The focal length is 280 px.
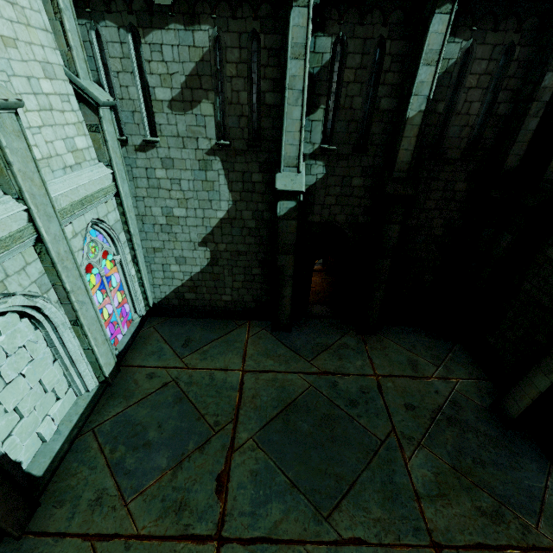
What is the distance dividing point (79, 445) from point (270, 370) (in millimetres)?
5227

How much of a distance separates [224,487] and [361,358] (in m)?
5.59

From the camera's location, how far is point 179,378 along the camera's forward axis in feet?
28.0

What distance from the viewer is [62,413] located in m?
7.21

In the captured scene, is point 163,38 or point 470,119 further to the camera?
point 470,119

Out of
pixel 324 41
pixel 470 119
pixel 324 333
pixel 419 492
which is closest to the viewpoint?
pixel 419 492

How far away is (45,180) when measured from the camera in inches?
240

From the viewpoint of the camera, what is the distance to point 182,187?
877 centimetres

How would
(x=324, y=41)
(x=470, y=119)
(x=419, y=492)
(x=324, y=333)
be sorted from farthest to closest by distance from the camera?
(x=324, y=333), (x=470, y=119), (x=324, y=41), (x=419, y=492)

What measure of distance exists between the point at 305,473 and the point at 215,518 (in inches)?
83.1

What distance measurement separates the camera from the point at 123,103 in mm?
7621

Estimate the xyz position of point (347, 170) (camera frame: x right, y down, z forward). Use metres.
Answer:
(2.18, -3.24, 8.46)

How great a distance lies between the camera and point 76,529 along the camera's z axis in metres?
5.49

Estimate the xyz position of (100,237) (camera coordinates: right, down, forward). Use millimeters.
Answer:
(-5460, -1221, 8586)

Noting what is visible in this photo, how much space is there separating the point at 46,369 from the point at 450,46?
12.7 m

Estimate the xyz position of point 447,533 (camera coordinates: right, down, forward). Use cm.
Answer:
(349, 525, 565)

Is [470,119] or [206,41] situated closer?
[206,41]

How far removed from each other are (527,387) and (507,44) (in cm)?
863

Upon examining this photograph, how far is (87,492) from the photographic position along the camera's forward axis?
600cm

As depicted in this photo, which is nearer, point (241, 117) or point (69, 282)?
point (69, 282)

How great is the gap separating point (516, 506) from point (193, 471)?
23.7 ft

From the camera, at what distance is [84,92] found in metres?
6.96

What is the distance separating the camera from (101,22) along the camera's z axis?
22.1 ft
